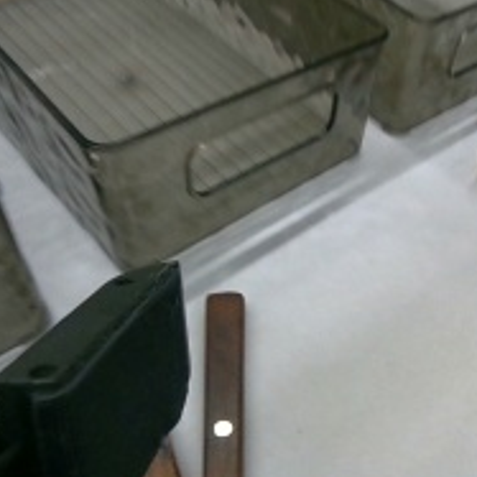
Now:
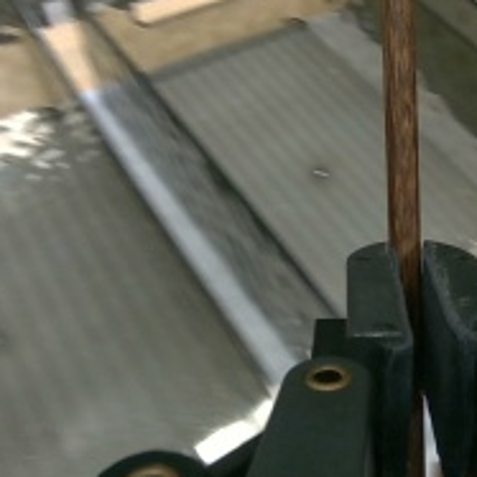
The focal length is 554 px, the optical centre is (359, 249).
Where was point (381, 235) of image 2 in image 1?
hidden
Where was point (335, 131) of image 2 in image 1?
[150, 50]
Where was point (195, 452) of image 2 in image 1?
out of view
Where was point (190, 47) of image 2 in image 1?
out of view
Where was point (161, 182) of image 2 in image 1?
out of view
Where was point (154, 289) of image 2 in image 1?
out of view
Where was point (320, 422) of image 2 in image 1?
on the gripper
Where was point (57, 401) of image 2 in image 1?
out of view
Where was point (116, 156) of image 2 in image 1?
out of view
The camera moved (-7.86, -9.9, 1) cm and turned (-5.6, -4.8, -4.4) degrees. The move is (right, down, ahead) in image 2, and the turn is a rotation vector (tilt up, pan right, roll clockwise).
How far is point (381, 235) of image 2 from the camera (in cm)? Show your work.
In image 1: hidden, so can't triangulate
Estimated depth: about 30.2 cm
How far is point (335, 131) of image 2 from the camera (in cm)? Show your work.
In image 1: (150, 50)
Lens distortion: small
With the camera's turn undone = (150, 50) rotated by (5.6, 4.8, 4.4) degrees = (212, -21)
Parallax in y = -21 - 131 = -152 px
Pixels from centre = -21 - 249 = -270 px
Depth = (focal length * move down - pixels from centre * move ahead) / parallax = (554 * (-9.9) - (-270) * 1) / (-152) = (-5484.6 - (-270)) / (-152) = -5214.6 / (-152) = 34.3 cm
